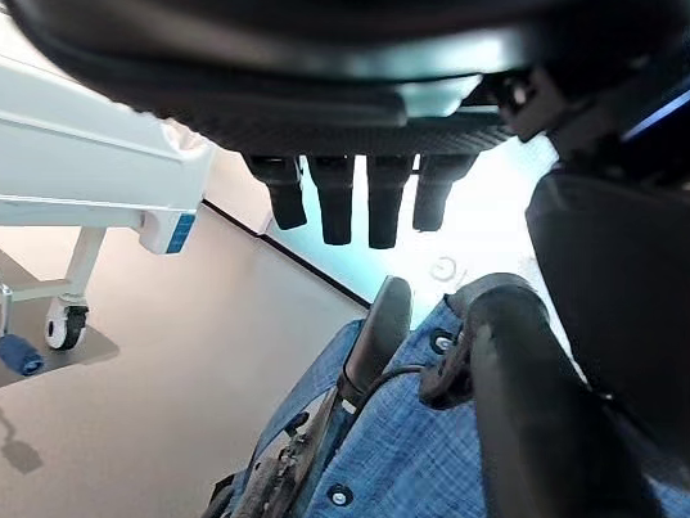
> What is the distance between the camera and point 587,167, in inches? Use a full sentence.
The camera is separated from point 587,167 by 2.5 in.
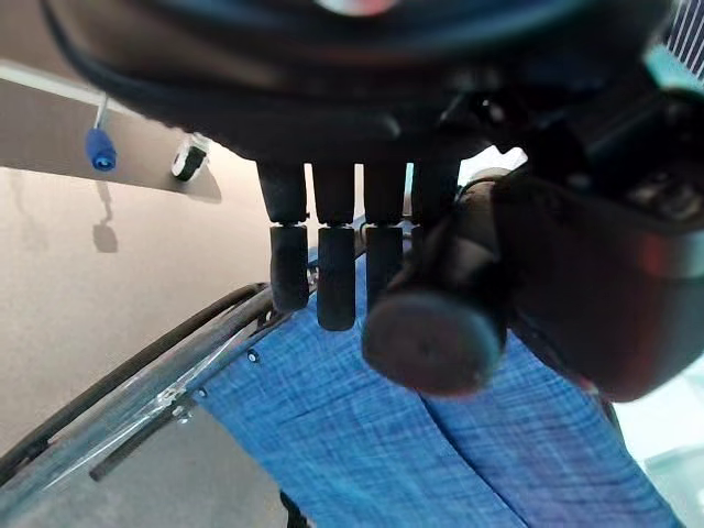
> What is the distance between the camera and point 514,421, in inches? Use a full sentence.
The camera is separated from point 514,421 by 7.3 in.
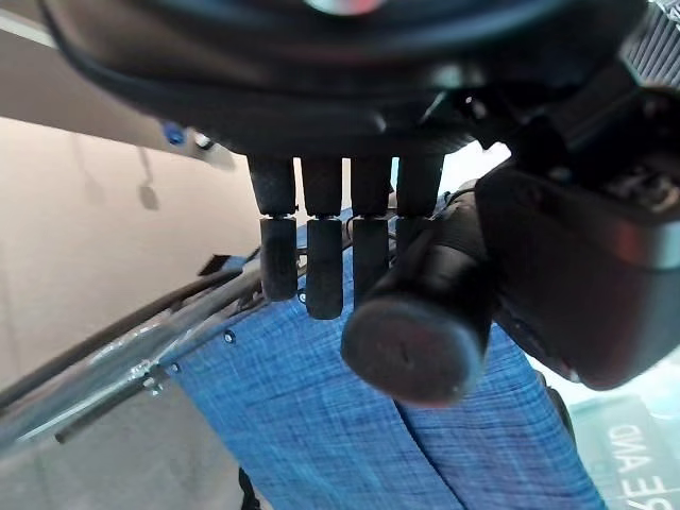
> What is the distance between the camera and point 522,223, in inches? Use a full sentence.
The camera is separated from point 522,223 by 2.7 in.
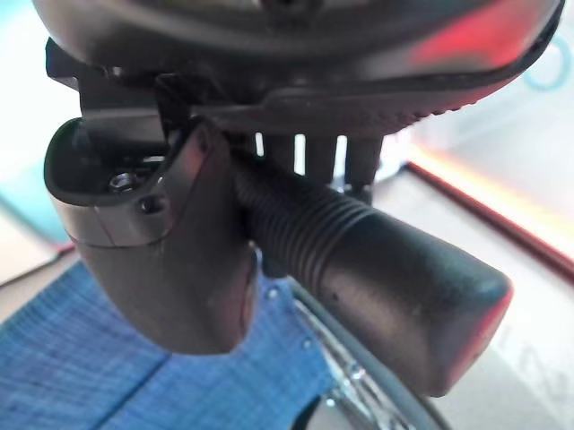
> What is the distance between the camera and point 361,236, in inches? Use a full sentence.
The camera is separated from point 361,236 by 2.8 in.
